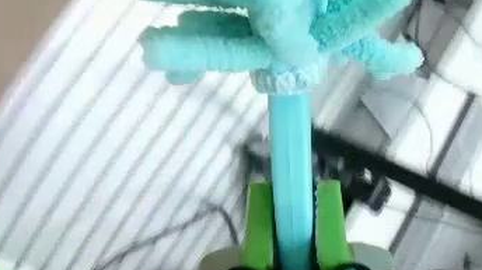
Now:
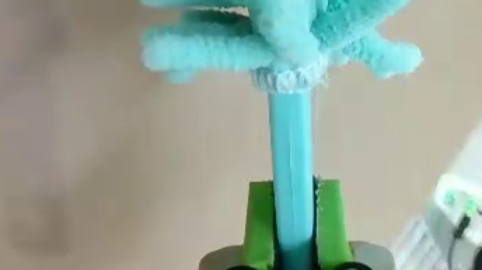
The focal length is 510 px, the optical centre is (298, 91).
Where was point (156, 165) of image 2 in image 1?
out of view
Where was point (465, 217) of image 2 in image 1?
out of view
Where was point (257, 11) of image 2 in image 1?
moved
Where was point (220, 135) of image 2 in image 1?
out of view
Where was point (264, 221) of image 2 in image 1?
on the gripper
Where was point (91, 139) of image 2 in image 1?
out of view
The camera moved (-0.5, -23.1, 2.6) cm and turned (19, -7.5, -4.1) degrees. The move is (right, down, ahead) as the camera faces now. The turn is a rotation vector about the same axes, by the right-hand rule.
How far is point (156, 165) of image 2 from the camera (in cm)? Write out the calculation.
Match in image 1: out of view, so can't triangulate
Estimated depth ≈ 23.0 cm
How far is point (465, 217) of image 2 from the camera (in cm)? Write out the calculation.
Match in image 1: out of view, so can't triangulate
Estimated depth ≈ 59.0 cm
